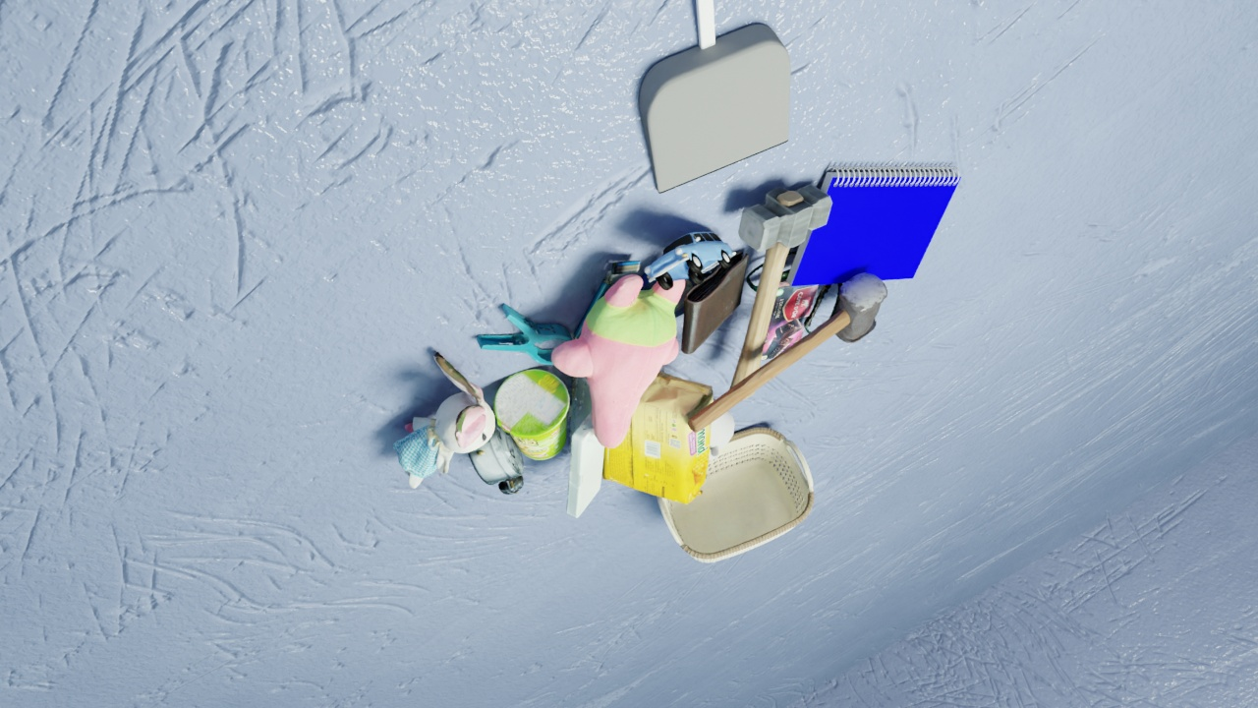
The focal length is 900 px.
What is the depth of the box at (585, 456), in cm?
125.2
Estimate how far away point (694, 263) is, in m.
1.035
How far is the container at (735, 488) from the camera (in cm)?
149.8
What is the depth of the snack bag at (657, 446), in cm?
127.0
